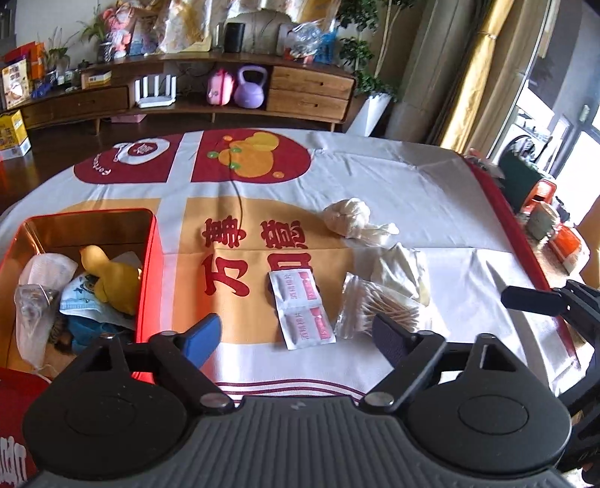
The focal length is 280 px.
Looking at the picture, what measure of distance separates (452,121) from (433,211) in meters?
1.423

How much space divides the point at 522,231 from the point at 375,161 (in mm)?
375

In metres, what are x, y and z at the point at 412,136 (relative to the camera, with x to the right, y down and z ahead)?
(0.812, -0.798, 1.741)

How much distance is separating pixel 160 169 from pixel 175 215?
0.128 metres

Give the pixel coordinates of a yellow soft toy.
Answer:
[112, 280]

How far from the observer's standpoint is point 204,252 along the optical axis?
1.030 feet

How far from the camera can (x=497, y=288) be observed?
0.377 m

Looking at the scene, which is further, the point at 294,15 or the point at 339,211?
the point at 294,15

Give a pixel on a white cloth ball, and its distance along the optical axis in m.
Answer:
(346, 217), 0.360 m

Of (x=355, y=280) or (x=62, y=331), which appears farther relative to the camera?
(x=355, y=280)

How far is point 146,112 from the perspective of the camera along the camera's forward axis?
1.384 metres

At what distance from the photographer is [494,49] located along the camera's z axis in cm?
108.6

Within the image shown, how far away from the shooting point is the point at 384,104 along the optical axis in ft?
5.489

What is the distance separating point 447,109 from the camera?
58.48 inches

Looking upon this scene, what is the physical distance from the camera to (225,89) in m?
1.416

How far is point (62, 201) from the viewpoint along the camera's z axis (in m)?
0.322

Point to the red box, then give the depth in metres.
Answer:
[148, 262], 0.221 metres

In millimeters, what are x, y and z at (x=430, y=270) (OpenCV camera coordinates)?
(190, 29, 369)

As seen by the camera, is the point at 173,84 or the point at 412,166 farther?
the point at 173,84

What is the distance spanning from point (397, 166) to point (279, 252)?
0.405 metres
